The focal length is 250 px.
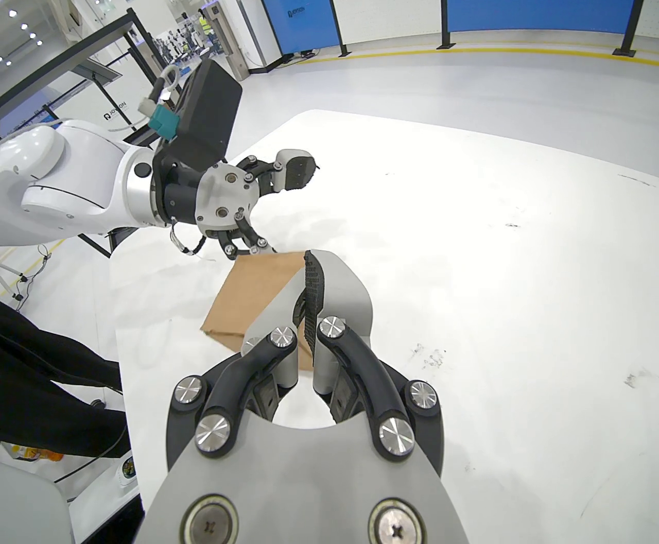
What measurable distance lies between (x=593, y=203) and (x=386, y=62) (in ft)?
9.54

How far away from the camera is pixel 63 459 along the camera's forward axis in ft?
3.34

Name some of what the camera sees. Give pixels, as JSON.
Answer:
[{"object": "carton", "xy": [253, 299]}]

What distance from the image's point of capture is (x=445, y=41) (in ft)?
6.98

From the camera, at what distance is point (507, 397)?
17.6cm

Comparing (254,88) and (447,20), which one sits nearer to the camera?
(447,20)

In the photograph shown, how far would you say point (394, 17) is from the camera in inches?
90.69

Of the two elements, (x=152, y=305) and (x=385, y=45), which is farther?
(x=385, y=45)

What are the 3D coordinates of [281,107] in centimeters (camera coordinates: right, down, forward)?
(-39.0, -163.5, 250.1)

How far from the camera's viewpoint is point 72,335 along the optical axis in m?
1.49

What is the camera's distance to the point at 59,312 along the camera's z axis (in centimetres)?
170.4

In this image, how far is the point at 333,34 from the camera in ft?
9.42

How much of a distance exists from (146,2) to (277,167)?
5.45 metres

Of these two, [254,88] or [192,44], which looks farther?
[192,44]

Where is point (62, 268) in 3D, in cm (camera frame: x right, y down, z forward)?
(-223.5, -1.6, 211.1)

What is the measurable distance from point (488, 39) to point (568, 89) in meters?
1.14

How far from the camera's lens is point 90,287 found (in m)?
1.74

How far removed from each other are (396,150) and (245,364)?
41.8 centimetres
